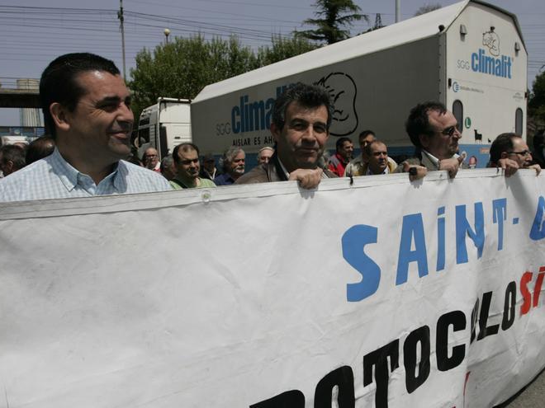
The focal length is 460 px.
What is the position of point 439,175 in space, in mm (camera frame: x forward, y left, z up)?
(2255, -830, 139)

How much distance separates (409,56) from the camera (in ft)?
19.6

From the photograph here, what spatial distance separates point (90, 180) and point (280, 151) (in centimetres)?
90

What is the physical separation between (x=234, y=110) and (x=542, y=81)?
56.0 meters

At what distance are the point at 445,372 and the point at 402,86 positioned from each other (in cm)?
464

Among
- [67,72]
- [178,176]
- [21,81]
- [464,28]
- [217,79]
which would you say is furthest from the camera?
[21,81]

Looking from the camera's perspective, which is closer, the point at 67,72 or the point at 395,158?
the point at 67,72

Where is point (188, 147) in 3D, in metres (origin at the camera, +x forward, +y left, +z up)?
(4.45, 0.79, 0.53)

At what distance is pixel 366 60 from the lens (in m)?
6.59

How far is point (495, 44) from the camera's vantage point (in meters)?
6.32

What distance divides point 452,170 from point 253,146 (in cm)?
718

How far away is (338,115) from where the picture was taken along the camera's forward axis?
7266 mm

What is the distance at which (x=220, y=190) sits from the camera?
150cm

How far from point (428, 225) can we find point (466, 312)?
0.56 metres

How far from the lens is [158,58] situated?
89.6ft

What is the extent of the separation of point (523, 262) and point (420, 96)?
3.64 m

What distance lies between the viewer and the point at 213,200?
150 cm

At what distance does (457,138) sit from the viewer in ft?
9.58

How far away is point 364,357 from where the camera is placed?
1.88 m

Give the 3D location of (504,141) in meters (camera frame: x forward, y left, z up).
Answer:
(3.37, -1.74, 0.47)

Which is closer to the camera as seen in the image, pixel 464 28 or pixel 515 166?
pixel 515 166

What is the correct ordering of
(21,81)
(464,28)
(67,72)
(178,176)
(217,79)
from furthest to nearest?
(21,81) → (217,79) → (464,28) → (178,176) → (67,72)
